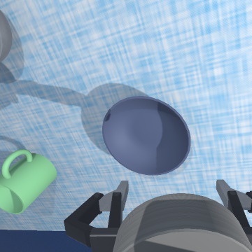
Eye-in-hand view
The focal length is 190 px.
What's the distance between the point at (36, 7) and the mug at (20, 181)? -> 27.6 centimeters.
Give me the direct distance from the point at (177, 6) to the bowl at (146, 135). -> 18.0 centimeters.
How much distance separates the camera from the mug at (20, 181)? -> 36.3 centimeters.
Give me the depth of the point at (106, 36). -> 26.1 centimeters.
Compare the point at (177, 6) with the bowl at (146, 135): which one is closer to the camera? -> The point at (177, 6).
